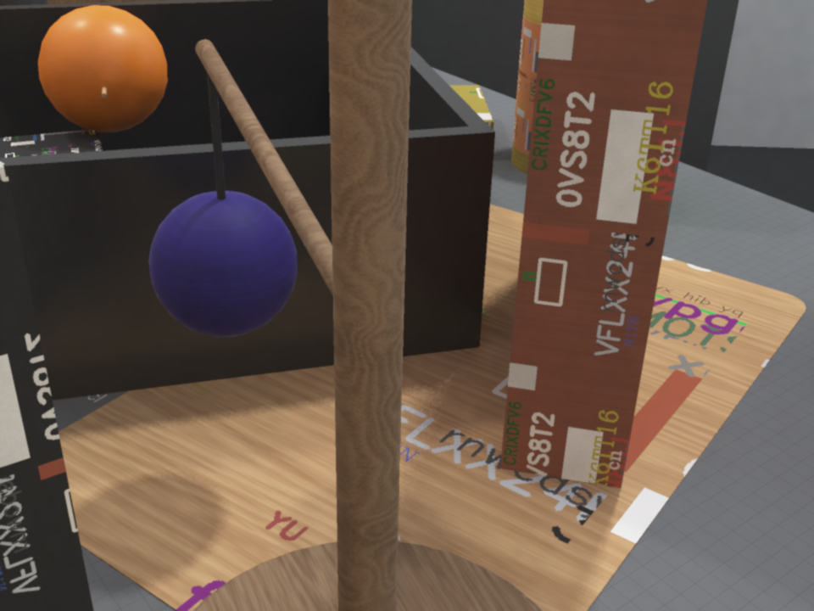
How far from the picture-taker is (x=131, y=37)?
53.4 cm

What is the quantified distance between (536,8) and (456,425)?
0.349 m

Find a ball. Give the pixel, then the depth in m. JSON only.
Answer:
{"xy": [223, 264], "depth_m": 0.344}

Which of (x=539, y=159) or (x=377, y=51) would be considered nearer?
(x=377, y=51)

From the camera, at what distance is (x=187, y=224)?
349 mm

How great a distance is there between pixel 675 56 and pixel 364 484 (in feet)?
0.590

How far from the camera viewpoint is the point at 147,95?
0.547 metres

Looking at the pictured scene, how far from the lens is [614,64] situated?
326 millimetres

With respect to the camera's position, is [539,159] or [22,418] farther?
[539,159]

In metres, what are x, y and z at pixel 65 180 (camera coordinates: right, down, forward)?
(-0.146, -0.054, 0.409)

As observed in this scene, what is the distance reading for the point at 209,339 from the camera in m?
0.465

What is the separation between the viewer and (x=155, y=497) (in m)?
0.401

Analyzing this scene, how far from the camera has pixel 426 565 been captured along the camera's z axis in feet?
1.156

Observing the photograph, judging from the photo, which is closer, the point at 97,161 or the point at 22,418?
the point at 22,418

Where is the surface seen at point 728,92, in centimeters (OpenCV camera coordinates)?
(115.7, -76.4, 343.2)

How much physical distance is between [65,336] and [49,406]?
266 millimetres

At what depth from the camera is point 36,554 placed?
0.206 m

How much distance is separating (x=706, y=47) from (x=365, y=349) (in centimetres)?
184.7
